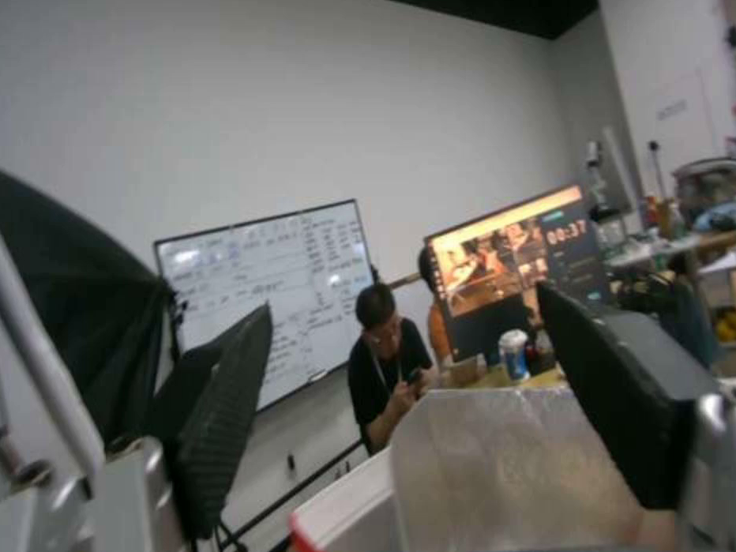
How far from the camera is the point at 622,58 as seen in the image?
4347 millimetres

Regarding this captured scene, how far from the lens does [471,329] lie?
1402 millimetres

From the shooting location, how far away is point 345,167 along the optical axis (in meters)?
3.013

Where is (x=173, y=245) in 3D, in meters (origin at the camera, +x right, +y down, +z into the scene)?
(-1.080, -0.128, 2.138)

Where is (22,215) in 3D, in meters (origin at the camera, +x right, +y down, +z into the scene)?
(-0.767, -0.101, 0.852)

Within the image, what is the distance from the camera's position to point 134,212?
211.8cm

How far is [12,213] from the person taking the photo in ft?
2.739

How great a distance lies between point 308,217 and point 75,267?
1.811 m

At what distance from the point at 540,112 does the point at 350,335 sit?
3776mm

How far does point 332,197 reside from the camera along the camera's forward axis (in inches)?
113.83

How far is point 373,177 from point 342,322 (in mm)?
992

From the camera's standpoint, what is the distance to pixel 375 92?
3.334 metres

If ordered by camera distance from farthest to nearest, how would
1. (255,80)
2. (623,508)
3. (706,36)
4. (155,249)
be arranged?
(706,36) → (255,80) → (155,249) → (623,508)

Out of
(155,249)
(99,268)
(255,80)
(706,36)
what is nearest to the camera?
(99,268)

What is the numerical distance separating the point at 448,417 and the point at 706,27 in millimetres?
5055

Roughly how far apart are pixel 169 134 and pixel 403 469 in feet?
7.828

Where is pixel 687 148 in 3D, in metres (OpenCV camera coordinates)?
(3.335, -1.003, 3.971)

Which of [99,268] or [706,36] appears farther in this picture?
[706,36]

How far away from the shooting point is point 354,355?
1920mm

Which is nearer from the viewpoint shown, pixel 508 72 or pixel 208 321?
pixel 208 321

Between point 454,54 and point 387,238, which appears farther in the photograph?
point 454,54

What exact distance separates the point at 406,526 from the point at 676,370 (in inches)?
12.74

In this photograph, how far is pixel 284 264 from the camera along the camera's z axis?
2505 mm
